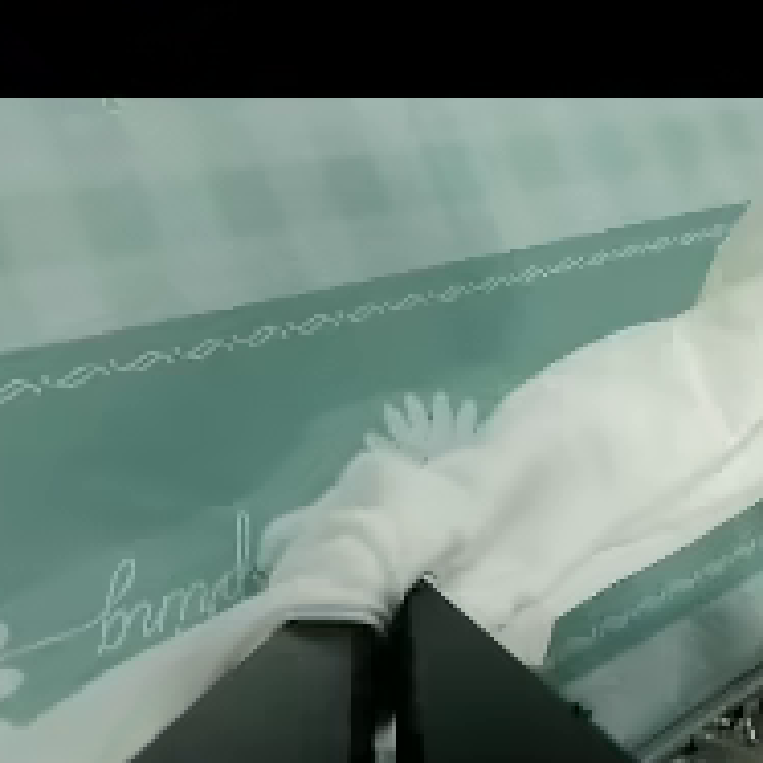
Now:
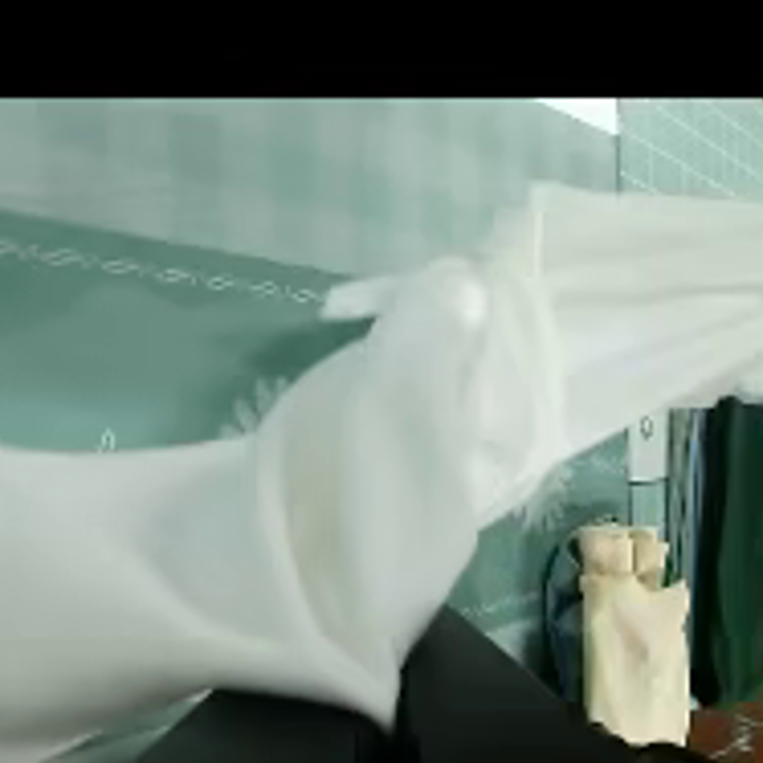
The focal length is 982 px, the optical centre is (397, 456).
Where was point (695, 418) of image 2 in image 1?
out of view
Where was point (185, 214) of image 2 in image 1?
[267, 274]
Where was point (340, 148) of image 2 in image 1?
[414, 141]
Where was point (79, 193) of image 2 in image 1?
[155, 298]
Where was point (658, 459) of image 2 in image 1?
out of view
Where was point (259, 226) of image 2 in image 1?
[348, 255]
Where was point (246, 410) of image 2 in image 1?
[391, 441]
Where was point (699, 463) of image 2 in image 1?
out of view
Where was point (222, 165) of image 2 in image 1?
[291, 211]
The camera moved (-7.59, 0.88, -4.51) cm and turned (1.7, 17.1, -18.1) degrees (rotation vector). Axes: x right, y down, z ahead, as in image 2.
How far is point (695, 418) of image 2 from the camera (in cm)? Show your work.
In image 1: out of view, so can't triangulate
Depth ≈ 112.4 cm
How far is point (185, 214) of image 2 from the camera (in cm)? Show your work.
In image 1: (267, 274)
Lens distortion: small
Without the rotation = (267, 274) rotated by (-1.7, -17.1, 18.1) degrees = (20, 208)
Shift in x = 20 − 185 = -165 px
Pixels from centre = 20 − 397 = -377 px
Depth = (focal length × move right − pixels from centre × move ahead) / shift = (982 × (-7.59) − (-377) × (-4.51)) / (-165) = (-7453.38 − 1700.27) / (-165) = -9153.65 / (-165) = 55.5 cm
